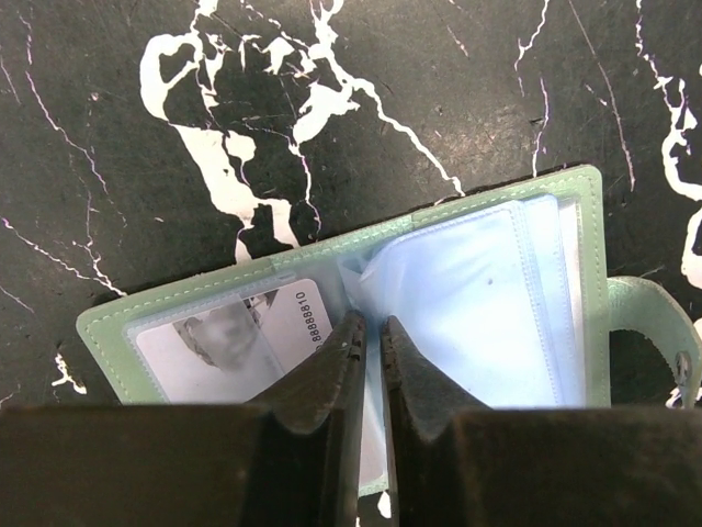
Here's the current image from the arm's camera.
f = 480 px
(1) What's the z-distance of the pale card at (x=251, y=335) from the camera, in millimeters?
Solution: 148
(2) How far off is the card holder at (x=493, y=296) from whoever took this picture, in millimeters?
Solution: 150
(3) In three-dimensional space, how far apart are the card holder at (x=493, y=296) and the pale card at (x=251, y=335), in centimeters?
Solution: 7.7
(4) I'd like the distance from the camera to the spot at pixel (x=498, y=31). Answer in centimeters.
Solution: 12.1
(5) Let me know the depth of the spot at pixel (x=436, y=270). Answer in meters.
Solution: 0.145
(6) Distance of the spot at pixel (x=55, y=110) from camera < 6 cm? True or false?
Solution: False.
